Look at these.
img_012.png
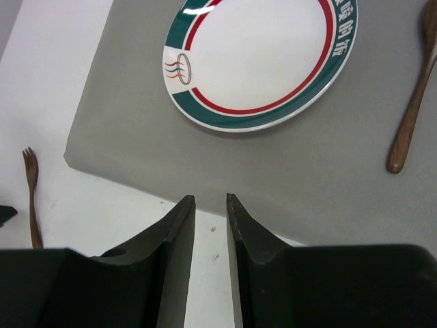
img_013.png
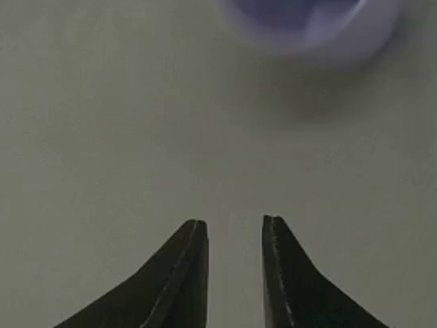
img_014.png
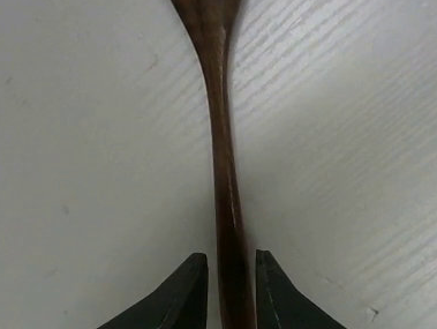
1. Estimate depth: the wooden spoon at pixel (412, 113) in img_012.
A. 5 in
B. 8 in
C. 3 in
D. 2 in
B
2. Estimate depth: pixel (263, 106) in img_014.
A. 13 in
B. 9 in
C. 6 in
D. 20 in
C
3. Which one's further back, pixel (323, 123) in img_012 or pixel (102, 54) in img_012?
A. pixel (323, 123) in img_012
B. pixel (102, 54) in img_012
B
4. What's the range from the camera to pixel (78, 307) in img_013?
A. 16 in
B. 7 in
A
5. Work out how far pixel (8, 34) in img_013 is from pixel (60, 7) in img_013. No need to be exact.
2 in
